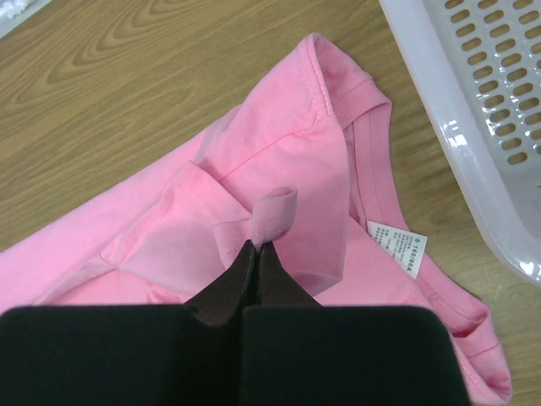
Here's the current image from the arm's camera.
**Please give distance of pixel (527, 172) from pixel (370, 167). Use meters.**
0.09 m

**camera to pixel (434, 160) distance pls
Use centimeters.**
Roughly 22 cm.

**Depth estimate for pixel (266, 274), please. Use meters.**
0.10 m.

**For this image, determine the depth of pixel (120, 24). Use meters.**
That's 0.28 m.

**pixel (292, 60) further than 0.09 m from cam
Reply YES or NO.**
YES.

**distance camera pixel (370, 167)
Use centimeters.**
It's 23 cm away.

